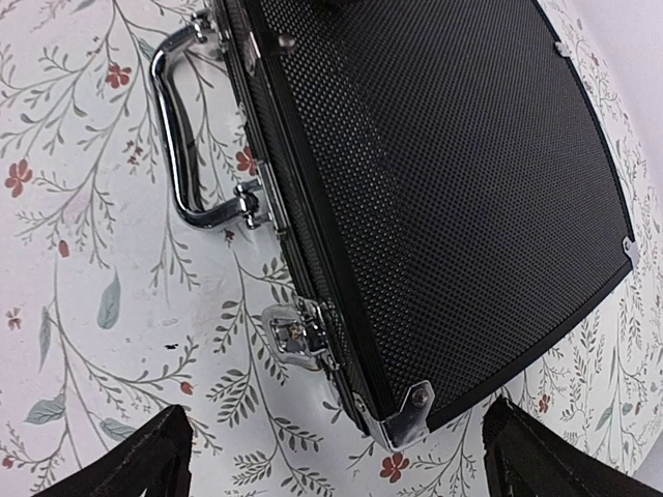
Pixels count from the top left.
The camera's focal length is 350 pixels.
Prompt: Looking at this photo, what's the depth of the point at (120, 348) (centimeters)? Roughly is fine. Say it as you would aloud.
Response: Thirteen centimetres

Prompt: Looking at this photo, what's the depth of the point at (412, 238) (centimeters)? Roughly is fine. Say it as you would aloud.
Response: Eleven centimetres

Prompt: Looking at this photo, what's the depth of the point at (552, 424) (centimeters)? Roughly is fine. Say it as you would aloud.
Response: Twenty-one centimetres

